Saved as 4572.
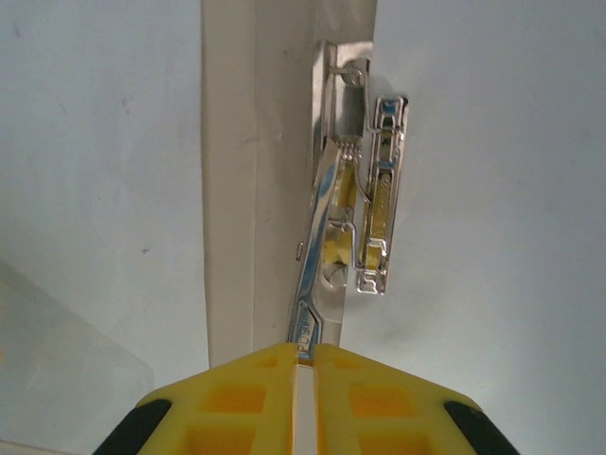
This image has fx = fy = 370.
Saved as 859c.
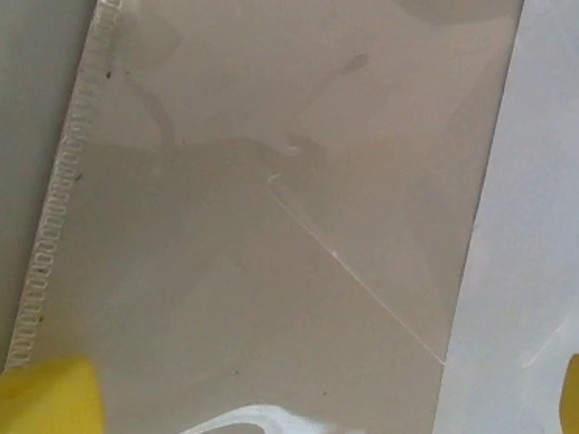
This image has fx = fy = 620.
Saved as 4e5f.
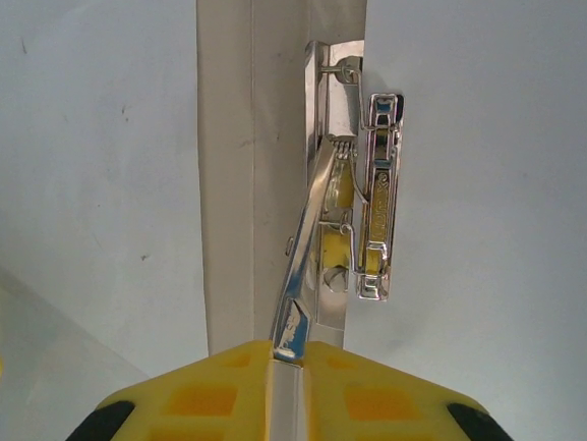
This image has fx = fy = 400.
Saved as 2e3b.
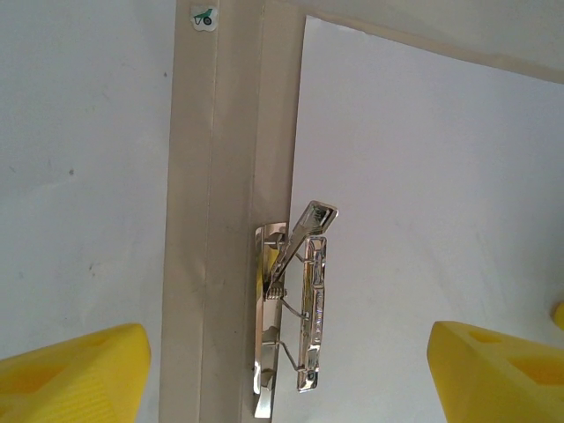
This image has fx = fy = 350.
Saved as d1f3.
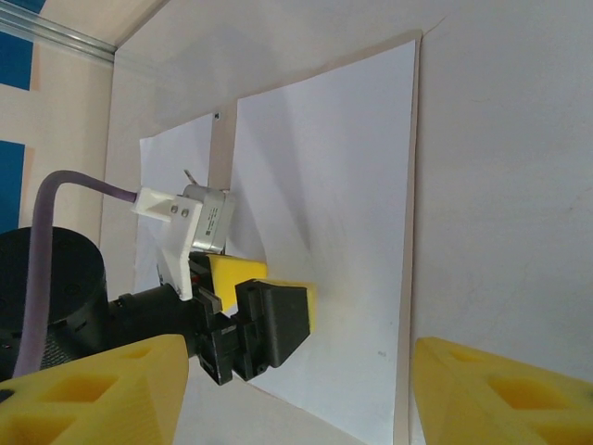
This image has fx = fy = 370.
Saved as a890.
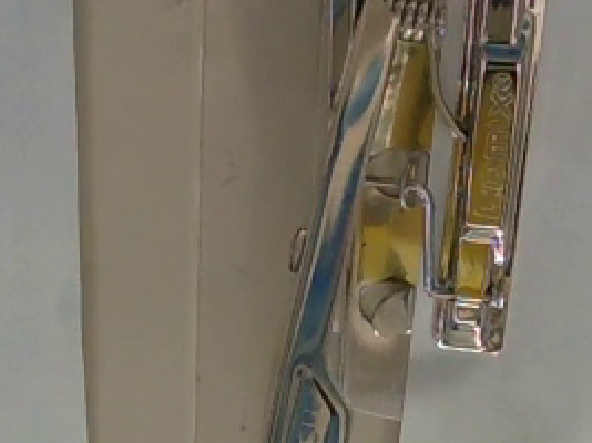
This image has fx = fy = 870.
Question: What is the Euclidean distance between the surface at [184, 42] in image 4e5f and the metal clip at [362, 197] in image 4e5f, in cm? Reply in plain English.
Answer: That's roughly 8.1 cm.

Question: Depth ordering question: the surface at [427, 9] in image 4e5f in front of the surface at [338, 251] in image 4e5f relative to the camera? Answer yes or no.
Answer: Yes

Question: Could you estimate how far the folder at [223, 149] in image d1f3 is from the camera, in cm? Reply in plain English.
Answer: About 43.0 cm from the camera.

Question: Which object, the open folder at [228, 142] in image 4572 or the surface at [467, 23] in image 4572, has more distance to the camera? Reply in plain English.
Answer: the open folder at [228, 142] in image 4572

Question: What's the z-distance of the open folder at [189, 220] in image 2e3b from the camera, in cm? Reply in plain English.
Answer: About 16.1 cm from the camera.

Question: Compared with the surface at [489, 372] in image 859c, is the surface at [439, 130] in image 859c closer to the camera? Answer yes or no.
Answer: Yes

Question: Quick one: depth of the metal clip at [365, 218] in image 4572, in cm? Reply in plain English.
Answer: It's about 13.1 cm away.

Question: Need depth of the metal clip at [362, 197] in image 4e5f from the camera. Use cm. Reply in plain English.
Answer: I'd estimate 13.6 cm.

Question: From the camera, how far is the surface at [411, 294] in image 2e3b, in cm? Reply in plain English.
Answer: About 20.1 cm.

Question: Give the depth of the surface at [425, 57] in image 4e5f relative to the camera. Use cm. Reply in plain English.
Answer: Its depth is about 12.5 cm.

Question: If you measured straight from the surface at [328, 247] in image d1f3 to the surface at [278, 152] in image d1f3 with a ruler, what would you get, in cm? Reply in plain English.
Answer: Straight line: 11.4 cm.

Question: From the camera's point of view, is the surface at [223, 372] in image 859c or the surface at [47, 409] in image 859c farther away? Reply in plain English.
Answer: That's the surface at [223, 372] in image 859c.

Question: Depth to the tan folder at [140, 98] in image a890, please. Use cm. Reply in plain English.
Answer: 14.0 cm from the camera.

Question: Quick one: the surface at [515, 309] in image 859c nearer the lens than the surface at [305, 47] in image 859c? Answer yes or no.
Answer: No

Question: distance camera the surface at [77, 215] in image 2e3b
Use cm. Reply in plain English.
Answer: Approximately 14.8 cm.

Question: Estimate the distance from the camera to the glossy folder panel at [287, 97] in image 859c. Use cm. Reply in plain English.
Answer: Looks like 10.5 cm.

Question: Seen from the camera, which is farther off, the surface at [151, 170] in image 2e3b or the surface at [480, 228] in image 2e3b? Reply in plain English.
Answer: My answer is the surface at [480, 228] in image 2e3b.

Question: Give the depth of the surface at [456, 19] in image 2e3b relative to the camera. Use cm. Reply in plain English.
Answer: Roughly 19.8 cm.

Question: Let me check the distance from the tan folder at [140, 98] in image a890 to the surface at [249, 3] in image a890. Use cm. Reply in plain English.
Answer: They're about 2.4 cm apart.

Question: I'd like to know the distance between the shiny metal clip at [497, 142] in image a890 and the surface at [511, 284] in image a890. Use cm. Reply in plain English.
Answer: Somewhere around 2.5 cm.

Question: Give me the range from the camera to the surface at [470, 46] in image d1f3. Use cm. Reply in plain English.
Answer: 23.6 cm.

